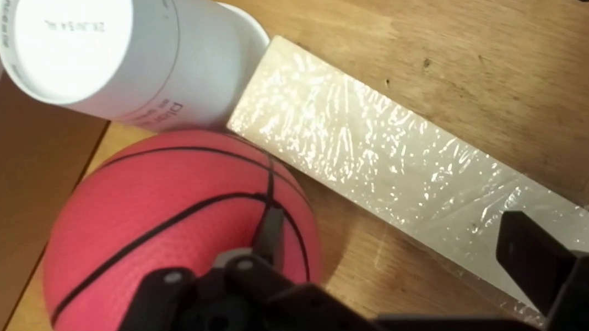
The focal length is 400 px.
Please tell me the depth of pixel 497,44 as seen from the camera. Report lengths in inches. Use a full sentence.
The estimated depth of pixel 497,44 from the camera is 8 in.
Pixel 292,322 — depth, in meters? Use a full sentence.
The range from the camera to pixel 292,322 is 0.09 m.
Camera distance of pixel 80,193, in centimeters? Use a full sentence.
Pixel 80,193 is at a depth of 16 cm.
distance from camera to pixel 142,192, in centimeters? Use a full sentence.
Along the camera's viewing axis, pixel 142,192 is 15 cm out.
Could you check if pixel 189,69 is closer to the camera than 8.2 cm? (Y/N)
N
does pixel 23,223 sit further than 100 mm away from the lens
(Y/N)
Y
